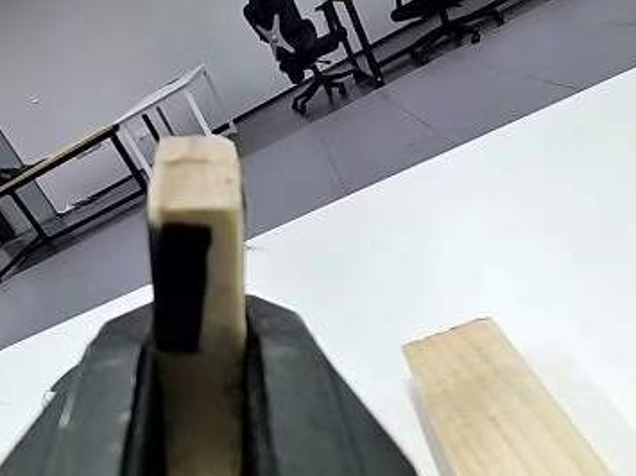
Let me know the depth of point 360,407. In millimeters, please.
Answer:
roughly 69 millimeters
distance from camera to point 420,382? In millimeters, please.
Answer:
roughly 199 millimeters
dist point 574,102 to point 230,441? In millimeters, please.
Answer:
roughly 382 millimeters
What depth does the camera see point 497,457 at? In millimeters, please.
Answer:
roughly 166 millimeters
